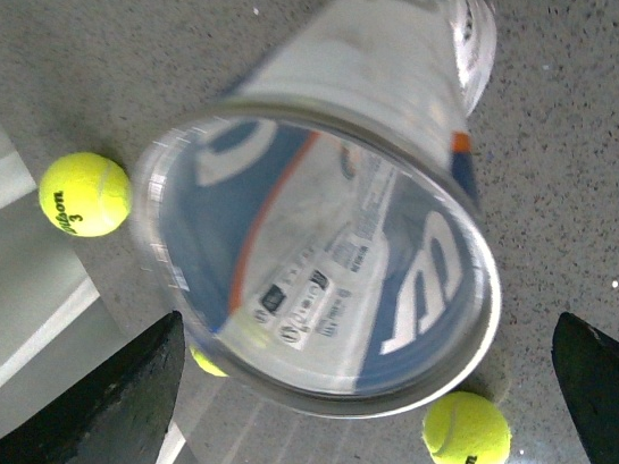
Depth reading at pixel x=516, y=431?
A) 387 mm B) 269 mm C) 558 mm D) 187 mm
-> A
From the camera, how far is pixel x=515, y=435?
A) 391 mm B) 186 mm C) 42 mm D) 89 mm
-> A
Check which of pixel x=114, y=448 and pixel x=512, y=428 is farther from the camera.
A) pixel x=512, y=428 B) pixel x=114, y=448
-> A
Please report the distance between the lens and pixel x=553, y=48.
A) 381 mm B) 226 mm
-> B
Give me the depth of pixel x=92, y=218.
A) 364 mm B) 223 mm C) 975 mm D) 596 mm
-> A
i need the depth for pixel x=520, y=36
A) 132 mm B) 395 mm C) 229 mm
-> C
